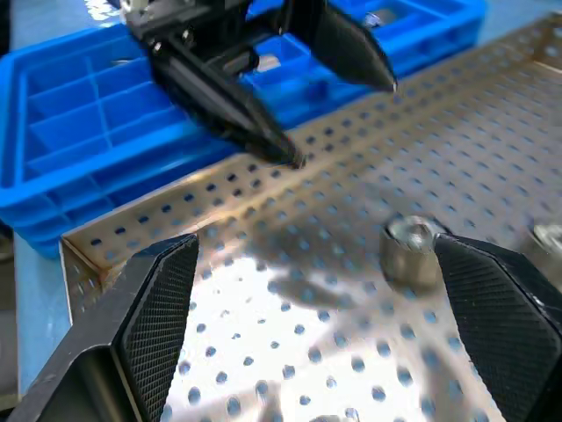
Q: If I drew a straight line from pixel (248, 376) to the roller at pixel (412, 250), how long would it be? A rough figure will do. Tell me briefly.
A: Between pixel (248, 376) and the roller at pixel (412, 250), the distance is 10 centimeters.
Q: What distance is the roller at pixel (412, 250) from the camera at? A rough figure will do. Tell me briefly.
A: In this image, the depth of the roller at pixel (412, 250) is roughly 17 centimeters.
Q: Is pixel (248, 376) in front of pixel (492, 352), as seen from the camera?
A: Nope.
Q: What is the depth value of pixel (395, 312)? A rough figure will do. Tell me briefly.
A: Along the camera's viewing axis, pixel (395, 312) is 18 centimeters out.
Q: depth from camera for pixel (105, 187)
A rough figure will do. Tell me briefly.
A: The distance from the camera to pixel (105, 187) is 20 centimeters.
Q: In three-dimensional space, how far apart are pixel (492, 352) and pixel (395, 312)? A rough figure will do. Tell me briefly.
A: From pixel (492, 352) to pixel (395, 312) it is 11 centimeters.
